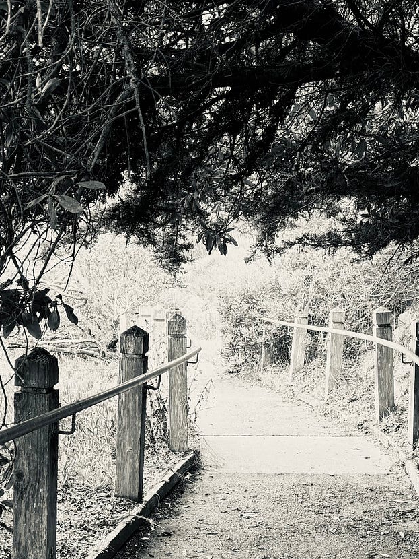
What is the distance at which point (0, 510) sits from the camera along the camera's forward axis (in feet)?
16.5

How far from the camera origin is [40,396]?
4.85 m

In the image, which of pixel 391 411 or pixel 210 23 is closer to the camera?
pixel 210 23

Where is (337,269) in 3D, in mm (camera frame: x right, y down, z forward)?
(2187, -157, 16880)

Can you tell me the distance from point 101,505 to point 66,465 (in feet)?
3.74

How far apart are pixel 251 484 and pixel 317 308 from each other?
9.99 metres

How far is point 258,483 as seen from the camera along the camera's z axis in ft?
29.1

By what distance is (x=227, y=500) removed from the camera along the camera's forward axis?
8.15 m

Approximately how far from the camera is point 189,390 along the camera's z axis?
53.4 feet

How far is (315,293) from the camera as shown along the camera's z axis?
61.3 feet

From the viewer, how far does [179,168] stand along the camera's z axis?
565 cm

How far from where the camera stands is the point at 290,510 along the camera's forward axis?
781 cm

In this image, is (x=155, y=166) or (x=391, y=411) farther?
(x=391, y=411)

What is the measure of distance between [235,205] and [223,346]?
655 inches

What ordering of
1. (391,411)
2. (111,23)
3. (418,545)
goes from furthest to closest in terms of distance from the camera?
1. (391,411)
2. (418,545)
3. (111,23)

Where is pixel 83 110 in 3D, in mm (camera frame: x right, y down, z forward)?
(-513, -678, 4065)

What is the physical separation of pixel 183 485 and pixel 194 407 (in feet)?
18.7

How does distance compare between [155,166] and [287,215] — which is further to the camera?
[287,215]

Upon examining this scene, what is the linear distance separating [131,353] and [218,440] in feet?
16.5

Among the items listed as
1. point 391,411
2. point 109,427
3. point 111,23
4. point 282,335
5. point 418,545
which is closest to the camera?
point 111,23

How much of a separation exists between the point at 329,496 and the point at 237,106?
416cm

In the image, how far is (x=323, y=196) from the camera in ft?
21.2

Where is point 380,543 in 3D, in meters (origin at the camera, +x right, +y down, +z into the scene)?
(1.22, 1.87, 6.80)
